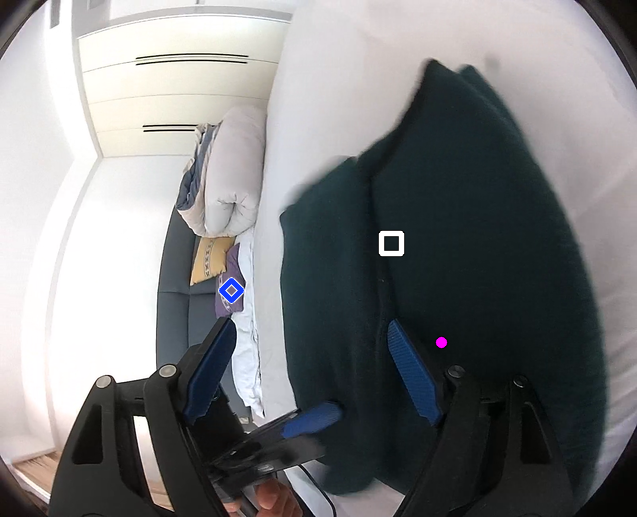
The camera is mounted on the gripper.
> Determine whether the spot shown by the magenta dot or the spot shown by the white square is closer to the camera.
The spot shown by the magenta dot.
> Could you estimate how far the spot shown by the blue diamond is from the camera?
1.28 m.
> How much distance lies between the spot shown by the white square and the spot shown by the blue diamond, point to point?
1.27 m.
